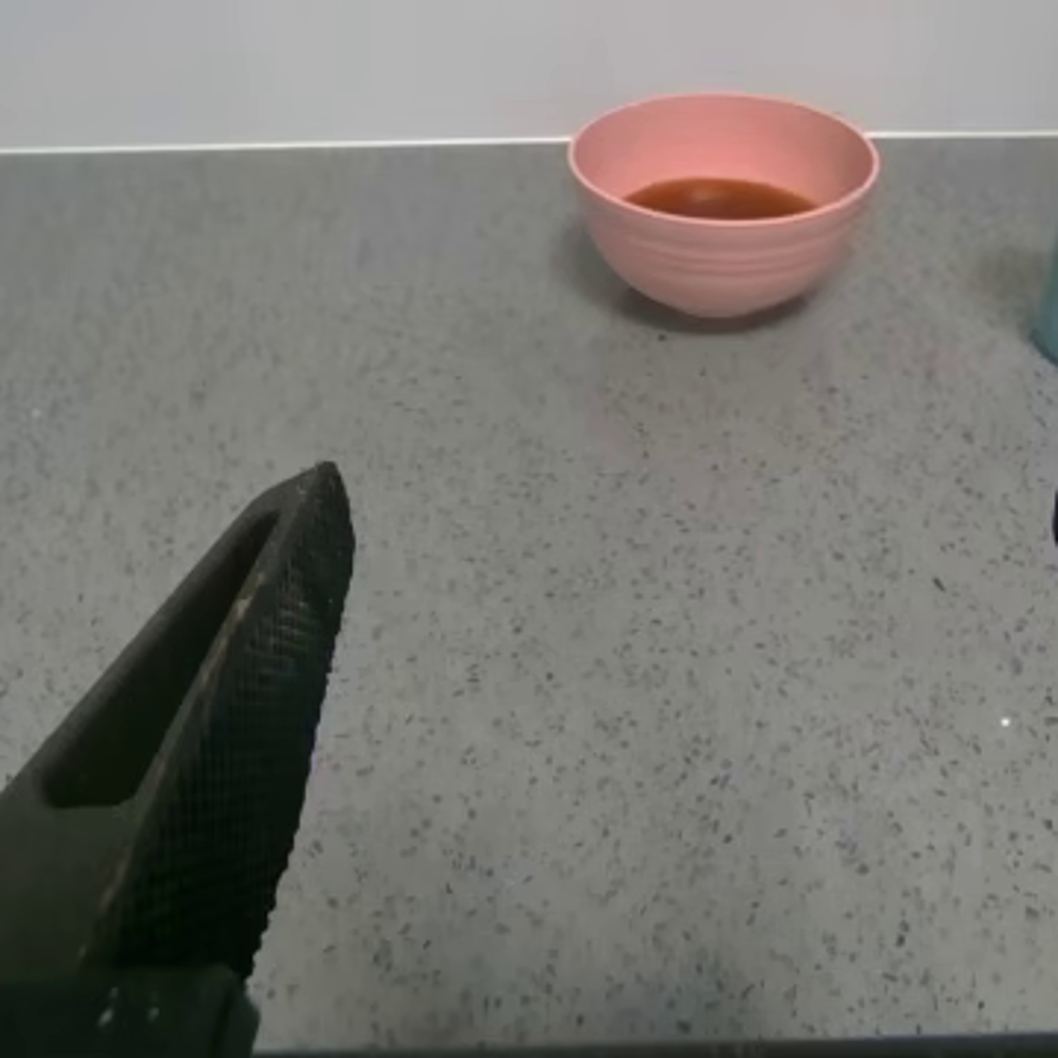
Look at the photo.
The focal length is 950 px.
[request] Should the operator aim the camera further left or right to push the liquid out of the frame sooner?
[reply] left
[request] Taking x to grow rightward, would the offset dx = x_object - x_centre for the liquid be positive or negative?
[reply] positive
